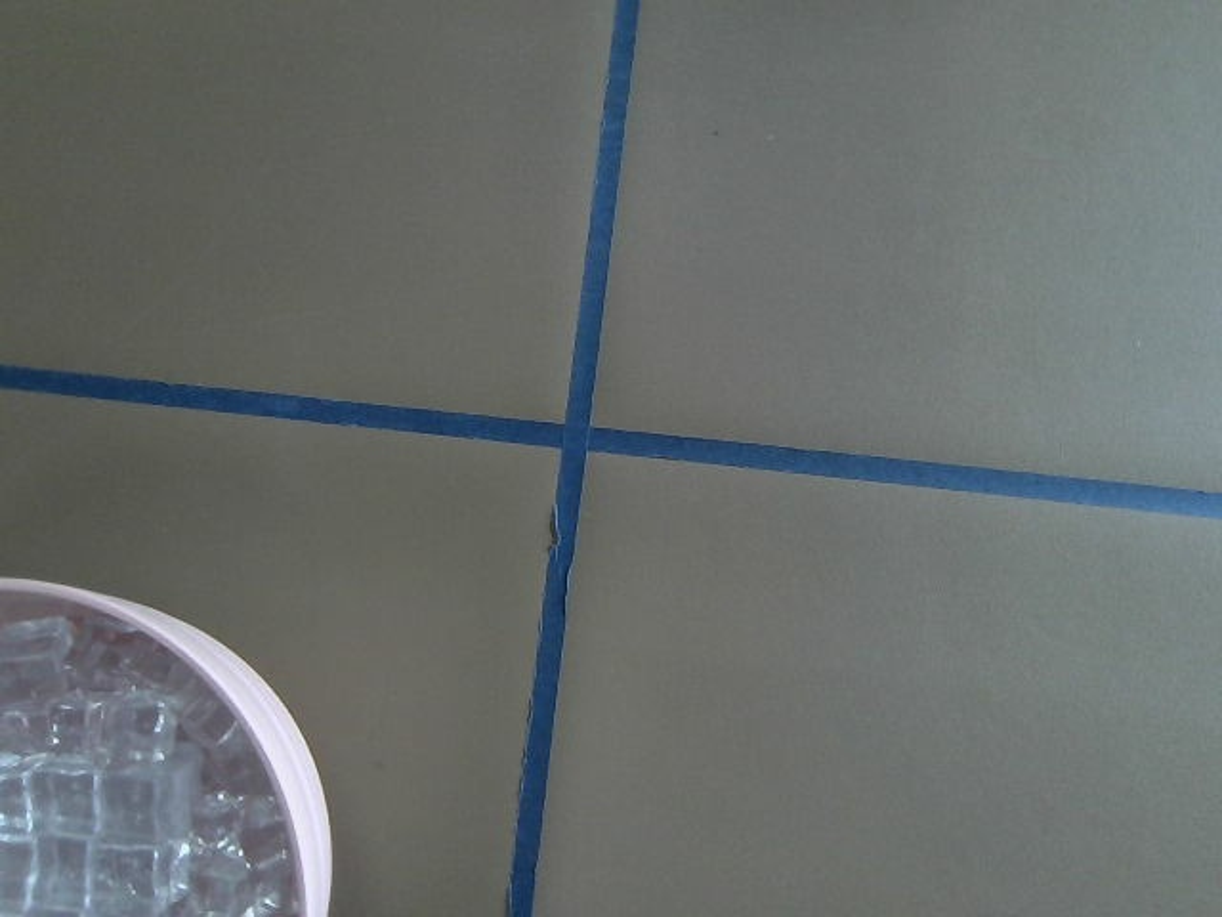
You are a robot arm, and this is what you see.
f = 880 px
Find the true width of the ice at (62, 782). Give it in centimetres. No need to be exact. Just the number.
2
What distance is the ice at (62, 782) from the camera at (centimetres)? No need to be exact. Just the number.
30
